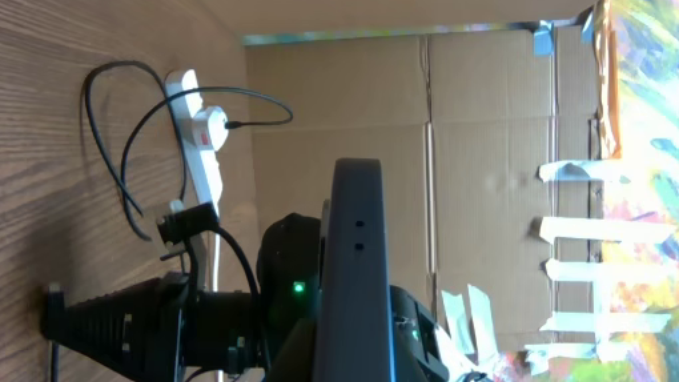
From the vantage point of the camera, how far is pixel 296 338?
0.083 metres

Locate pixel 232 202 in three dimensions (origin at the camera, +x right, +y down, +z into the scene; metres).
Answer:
(-0.217, 0.024, 0.868)

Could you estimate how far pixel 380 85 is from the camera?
1080mm

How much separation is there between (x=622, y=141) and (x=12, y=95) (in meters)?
1.224

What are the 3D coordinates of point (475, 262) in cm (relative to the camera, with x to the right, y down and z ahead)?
(34.9, 18.4, 112.1)

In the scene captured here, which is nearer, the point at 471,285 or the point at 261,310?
the point at 261,310

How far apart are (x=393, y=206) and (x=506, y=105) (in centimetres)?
37.4

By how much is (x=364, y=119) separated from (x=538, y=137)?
43.5 cm

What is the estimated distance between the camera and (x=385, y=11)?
888mm

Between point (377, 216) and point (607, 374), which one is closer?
point (377, 216)

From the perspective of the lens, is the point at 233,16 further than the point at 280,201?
No

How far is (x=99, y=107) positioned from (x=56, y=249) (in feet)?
0.478

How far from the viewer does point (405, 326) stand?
13.35 inches

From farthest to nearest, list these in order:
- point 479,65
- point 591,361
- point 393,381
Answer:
point 591,361
point 479,65
point 393,381

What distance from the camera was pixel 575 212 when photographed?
1.102 m

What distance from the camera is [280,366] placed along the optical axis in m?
0.071

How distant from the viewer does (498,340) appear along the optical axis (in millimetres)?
1144

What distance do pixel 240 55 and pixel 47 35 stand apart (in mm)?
709

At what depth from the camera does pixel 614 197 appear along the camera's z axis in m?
1.102

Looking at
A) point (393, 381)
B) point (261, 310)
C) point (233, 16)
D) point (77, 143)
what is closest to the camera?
point (393, 381)

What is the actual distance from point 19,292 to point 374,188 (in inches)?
11.82

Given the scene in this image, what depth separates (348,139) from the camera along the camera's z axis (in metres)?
1.092

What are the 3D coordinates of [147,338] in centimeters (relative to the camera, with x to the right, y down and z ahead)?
(-13.2, 10.1, 29.2)
